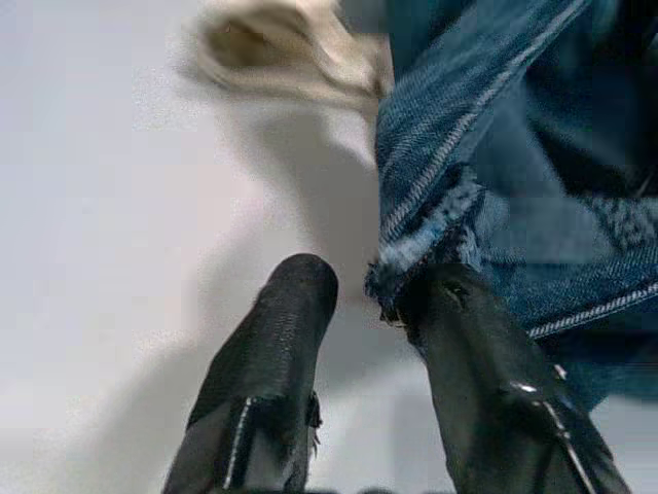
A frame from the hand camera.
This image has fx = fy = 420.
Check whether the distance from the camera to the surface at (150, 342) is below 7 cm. nope
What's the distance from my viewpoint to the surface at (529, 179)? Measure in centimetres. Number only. 13.3
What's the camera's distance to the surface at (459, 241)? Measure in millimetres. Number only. 99
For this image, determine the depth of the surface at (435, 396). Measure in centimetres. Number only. 8.1
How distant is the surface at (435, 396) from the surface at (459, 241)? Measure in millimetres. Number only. 37
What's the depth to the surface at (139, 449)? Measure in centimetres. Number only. 12.9
